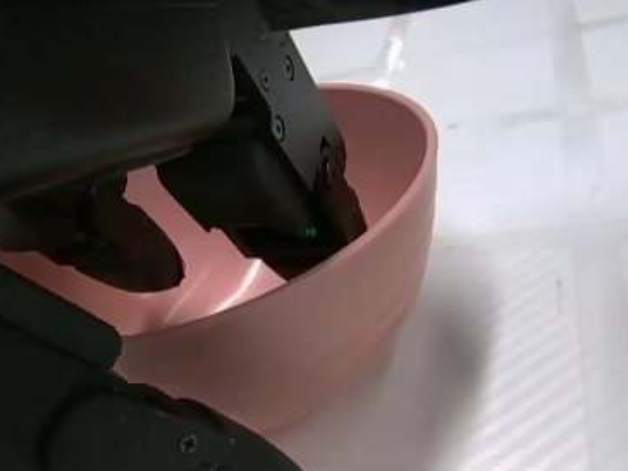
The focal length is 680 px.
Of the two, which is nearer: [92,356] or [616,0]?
[92,356]

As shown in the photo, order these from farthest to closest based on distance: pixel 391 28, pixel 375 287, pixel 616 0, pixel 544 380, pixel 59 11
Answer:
pixel 391 28
pixel 616 0
pixel 544 380
pixel 375 287
pixel 59 11

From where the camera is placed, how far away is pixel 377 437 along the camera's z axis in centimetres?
16.4

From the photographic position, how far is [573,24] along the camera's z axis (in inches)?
14.73

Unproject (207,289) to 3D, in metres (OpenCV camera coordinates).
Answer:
(-0.037, 0.019, 0.234)

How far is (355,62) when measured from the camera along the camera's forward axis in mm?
417

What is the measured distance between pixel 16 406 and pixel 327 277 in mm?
65

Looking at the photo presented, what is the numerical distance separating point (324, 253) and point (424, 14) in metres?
0.352

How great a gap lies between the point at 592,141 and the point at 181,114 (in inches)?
8.40

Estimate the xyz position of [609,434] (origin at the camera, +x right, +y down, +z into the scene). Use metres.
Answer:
(0.064, 0.043, 0.150)

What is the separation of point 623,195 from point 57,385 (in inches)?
7.64

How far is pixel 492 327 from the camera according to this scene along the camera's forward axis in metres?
0.188

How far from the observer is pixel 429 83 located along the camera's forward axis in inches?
14.10

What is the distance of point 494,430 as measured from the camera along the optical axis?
0.157 m

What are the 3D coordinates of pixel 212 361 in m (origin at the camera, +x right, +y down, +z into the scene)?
(-0.020, 0.025, 0.131)

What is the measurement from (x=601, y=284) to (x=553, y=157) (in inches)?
3.13

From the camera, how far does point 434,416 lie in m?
0.165

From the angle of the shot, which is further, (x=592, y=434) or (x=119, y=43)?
(x=592, y=434)

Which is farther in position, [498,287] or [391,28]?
[391,28]

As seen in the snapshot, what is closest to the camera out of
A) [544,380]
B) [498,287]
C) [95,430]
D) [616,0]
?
[95,430]

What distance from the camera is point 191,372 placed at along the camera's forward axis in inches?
5.15

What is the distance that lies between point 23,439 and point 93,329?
0.019m

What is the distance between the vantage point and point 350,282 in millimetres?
138
